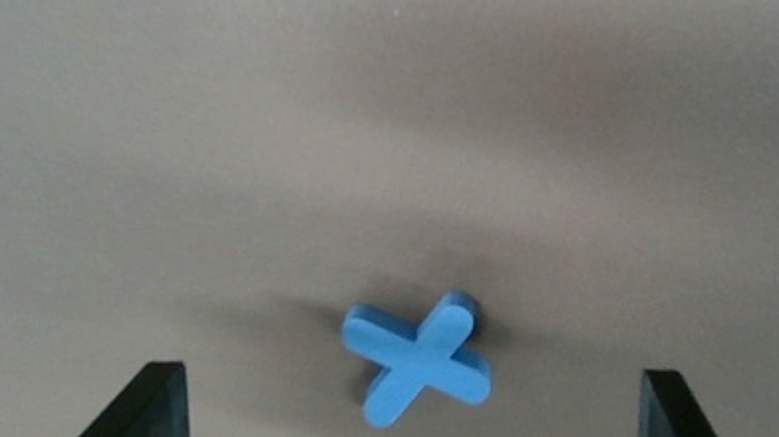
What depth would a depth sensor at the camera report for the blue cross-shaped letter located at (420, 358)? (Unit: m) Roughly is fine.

0.18 metres

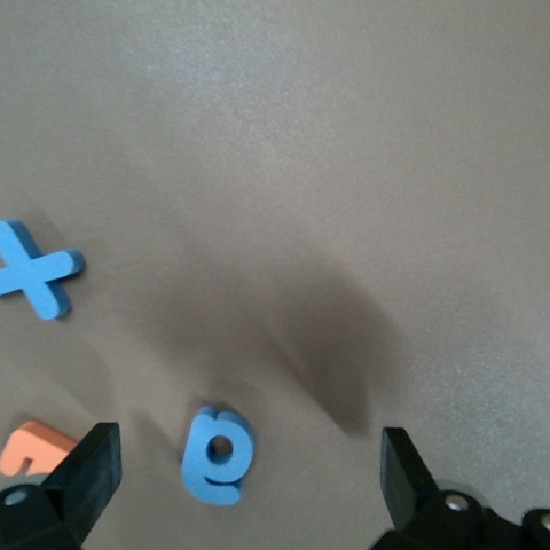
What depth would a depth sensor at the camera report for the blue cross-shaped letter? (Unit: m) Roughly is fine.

0.15 metres

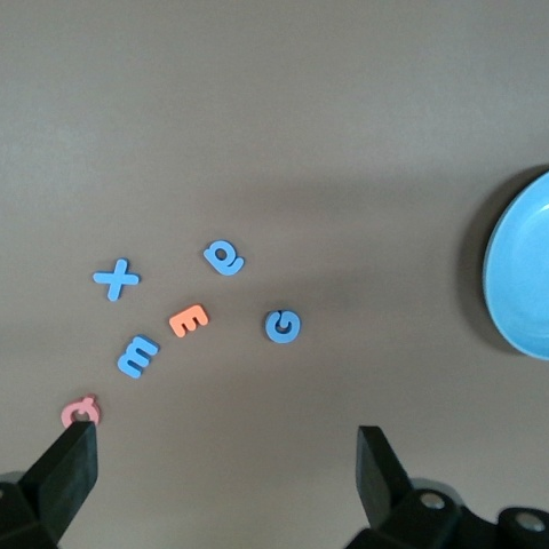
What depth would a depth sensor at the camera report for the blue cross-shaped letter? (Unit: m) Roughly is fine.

0.38 metres

